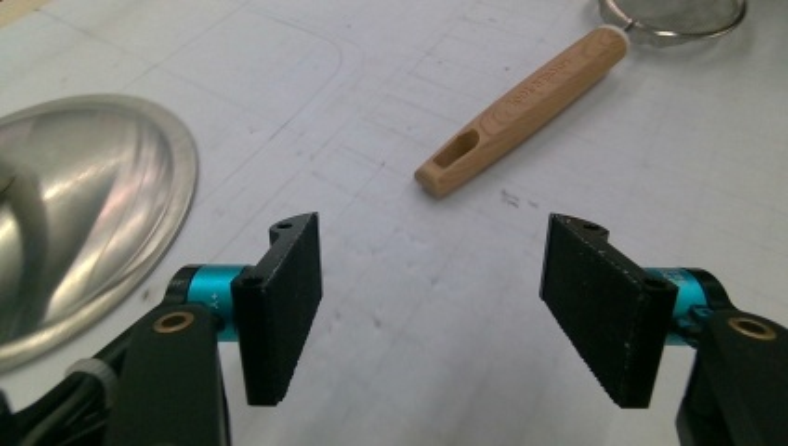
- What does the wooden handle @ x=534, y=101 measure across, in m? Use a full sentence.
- The wooden handle @ x=534, y=101 has a width of 0.021m.
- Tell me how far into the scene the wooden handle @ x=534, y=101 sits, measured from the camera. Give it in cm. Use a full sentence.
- The distance from the camera to the wooden handle @ x=534, y=101 is 17.0cm.
